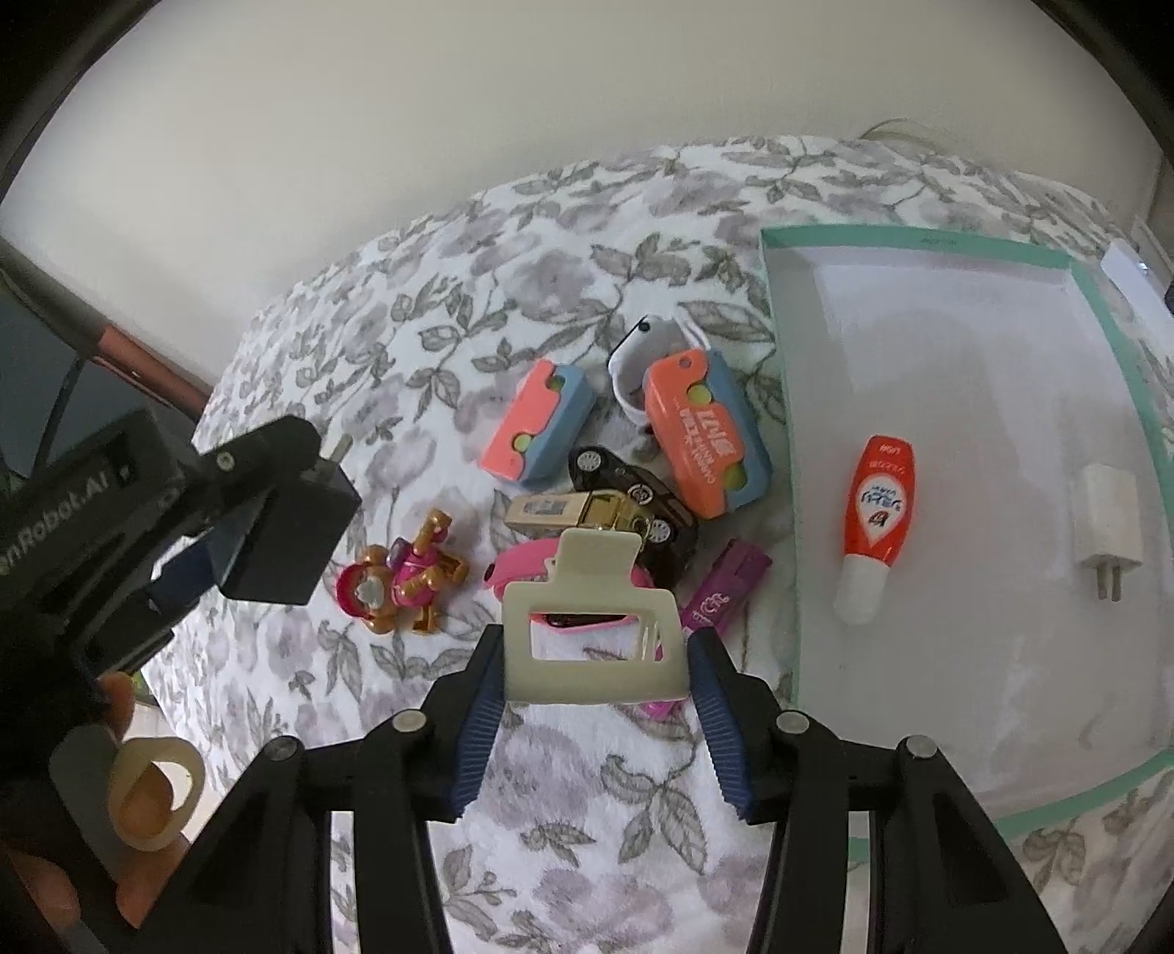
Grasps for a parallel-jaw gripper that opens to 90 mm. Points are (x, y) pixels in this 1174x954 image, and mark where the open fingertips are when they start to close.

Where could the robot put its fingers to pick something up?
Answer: [[764, 495], [820, 493]]

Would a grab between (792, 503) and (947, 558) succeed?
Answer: No

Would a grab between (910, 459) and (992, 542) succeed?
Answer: No

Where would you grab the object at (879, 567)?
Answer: [[822, 510], [925, 536]]

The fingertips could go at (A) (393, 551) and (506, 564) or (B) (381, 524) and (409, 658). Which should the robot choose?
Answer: B

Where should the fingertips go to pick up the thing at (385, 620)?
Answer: [[401, 531], [430, 641]]

